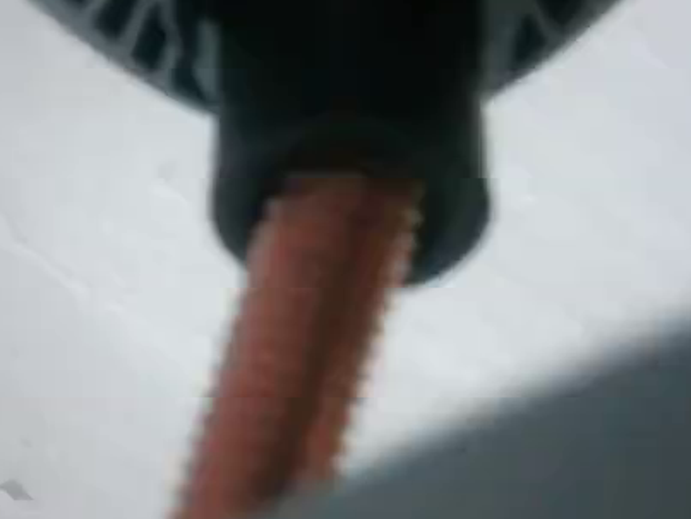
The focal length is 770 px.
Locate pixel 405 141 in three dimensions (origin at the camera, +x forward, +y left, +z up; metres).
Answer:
(0.052, -0.004, 0.008)

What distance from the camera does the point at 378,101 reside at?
51 millimetres

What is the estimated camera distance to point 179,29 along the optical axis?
60mm

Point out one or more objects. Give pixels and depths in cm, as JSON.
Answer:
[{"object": "black sleeve", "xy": [352, 43], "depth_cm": 5.3}]

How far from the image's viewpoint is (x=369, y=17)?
0.05 m

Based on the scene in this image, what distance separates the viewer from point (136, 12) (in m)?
0.06

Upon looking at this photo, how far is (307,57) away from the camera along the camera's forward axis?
53 millimetres

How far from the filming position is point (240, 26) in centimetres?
5.8

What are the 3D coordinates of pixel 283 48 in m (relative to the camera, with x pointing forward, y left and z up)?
(0.054, 0.004, 0.015)

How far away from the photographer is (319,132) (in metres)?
0.05

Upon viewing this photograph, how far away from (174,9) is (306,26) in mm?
11

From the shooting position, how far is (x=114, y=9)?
55 mm
